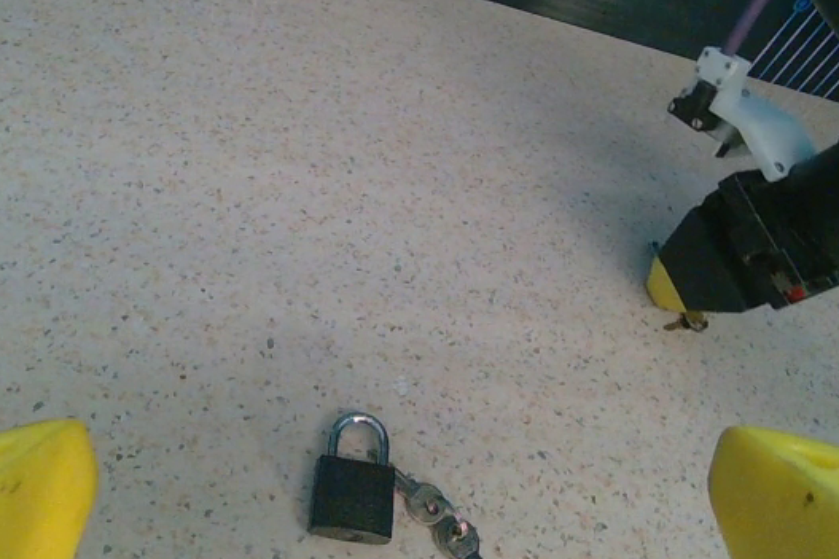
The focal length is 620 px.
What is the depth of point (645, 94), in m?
0.56
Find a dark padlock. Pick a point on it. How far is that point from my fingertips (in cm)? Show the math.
Where the fingertips would meet: pixel (399, 459), depth ≈ 9.3 cm
Dark padlock: pixel (354, 491), depth ≈ 24.0 cm
Ahead = object depth - fingertip depth = 24.0 - 9.3 = 14.7 cm
Right of the fingertips ≈ -1.6 cm
Down from the fingertips ≈ 6.6 cm
Straight-line distance = √(ahead² + right² + down²) = √(14.7² + (-1.6)² + 6.6²) = 16.2 cm
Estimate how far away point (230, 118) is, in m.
0.38
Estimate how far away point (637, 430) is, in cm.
31.4
